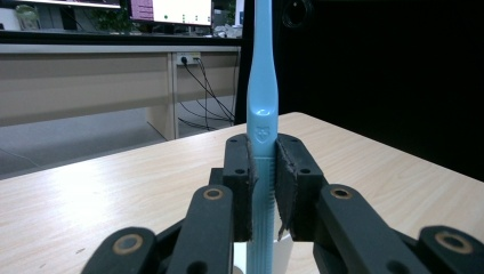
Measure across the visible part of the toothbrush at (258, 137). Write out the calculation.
Physical size ≈ 1.1 cm
Edge pixels: (248, 137), (276, 137)
Size in pixels = 276 - 248 = 28 px
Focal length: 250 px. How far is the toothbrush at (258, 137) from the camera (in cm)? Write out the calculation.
Distance = focal length · physical size / size in pixels = 250 · 1.1 / 28 = 9.8 cm
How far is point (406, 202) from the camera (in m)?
0.394
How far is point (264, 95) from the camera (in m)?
0.089
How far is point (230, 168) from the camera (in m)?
0.078
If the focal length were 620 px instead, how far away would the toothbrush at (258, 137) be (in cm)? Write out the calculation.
Distance = focal length · physical size / size in pixels = 620 · 1.1 / 28 = 24.4 cm
